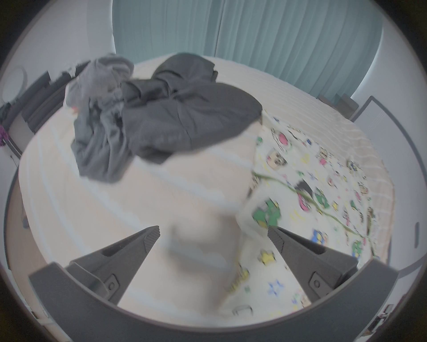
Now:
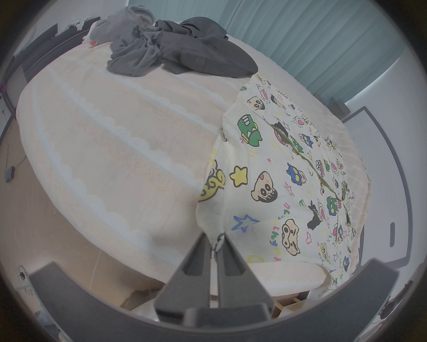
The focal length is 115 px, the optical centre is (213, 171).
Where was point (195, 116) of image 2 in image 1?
[193, 252]
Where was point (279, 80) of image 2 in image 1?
[285, 102]
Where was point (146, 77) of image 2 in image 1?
[123, 183]
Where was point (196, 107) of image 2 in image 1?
[191, 234]
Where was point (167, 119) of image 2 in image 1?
[161, 264]
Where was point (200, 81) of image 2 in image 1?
[191, 171]
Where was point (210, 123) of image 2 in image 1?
[212, 257]
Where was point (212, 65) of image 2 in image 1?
[203, 139]
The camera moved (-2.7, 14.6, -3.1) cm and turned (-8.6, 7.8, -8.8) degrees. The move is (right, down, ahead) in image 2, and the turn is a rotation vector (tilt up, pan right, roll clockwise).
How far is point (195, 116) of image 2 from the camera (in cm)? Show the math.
Match in image 1: (193, 252)
Lens distortion: too large to triangulate
Estimated depth ≈ 15.3 cm
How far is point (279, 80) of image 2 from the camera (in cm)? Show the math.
Match in image 1: (285, 102)
Lens distortion: too large to triangulate
Estimated depth ≈ 43.3 cm
